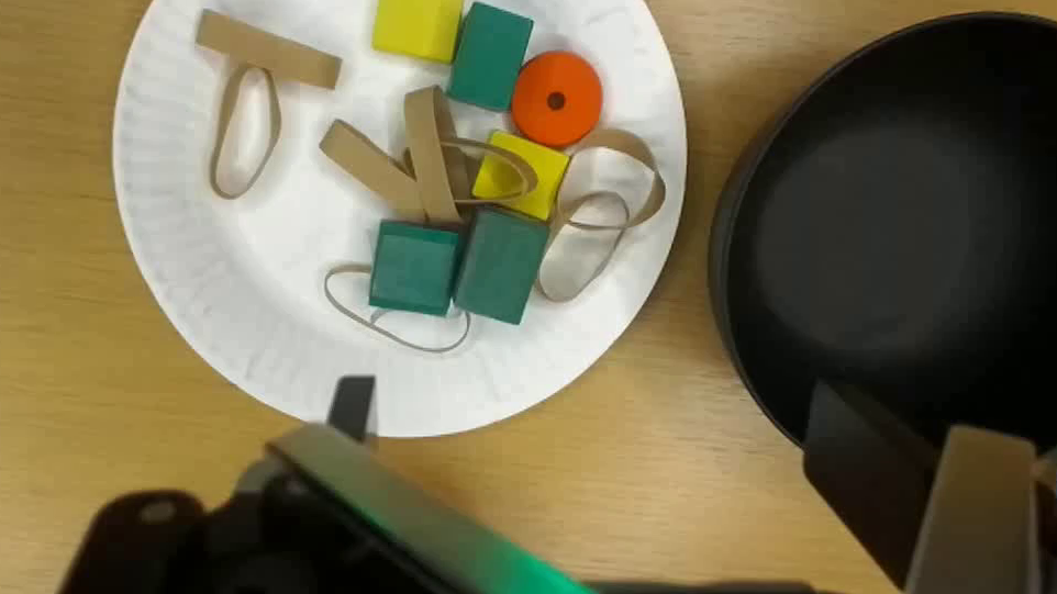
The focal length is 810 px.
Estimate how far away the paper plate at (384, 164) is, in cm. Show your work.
Physical size ≈ 22.9 cm
Endpoints: (114, 164), (685, 164)
Apparent size = 685 - 114 = 571 px
Depth = focal length * physical size / apparent size = 810 * 22.9 / 571 = 32.5 cm
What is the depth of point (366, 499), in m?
0.11
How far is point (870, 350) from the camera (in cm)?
35.6
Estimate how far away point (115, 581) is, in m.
0.09
